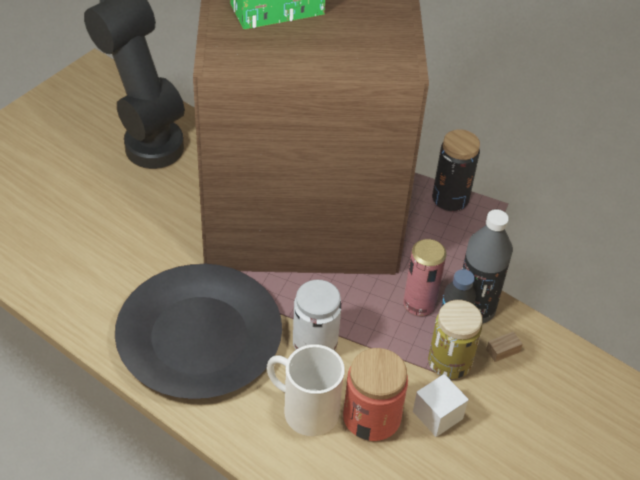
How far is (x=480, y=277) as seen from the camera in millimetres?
1618

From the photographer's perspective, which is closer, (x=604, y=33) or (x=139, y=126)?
(x=139, y=126)

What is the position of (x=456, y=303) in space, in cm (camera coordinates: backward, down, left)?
(-157.8, 9.4, -20.2)

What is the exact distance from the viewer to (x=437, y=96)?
3.252 m

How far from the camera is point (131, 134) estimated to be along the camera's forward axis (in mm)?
1866

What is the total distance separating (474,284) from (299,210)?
0.292 metres

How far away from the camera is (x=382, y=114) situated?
1494 millimetres

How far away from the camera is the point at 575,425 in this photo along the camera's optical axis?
1.590 meters

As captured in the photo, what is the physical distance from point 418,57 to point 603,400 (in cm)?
59.4

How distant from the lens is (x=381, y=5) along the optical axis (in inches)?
61.72

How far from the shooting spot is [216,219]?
165.6 cm

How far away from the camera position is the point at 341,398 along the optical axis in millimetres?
1603

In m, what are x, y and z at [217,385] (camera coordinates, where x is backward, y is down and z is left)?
(-1.587, 0.217, 0.153)

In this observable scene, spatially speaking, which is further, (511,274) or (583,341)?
(511,274)

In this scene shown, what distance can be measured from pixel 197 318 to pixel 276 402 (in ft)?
0.641

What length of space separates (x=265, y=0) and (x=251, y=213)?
33.4cm

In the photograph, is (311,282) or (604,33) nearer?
(311,282)
